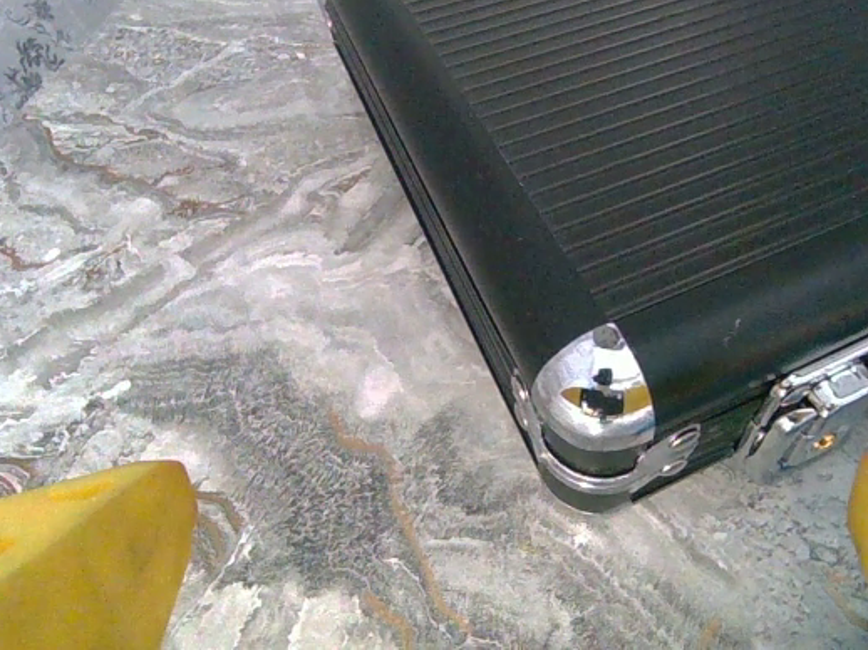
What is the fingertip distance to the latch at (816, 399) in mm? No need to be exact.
60mm.
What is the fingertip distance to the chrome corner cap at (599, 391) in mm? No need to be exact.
22mm.
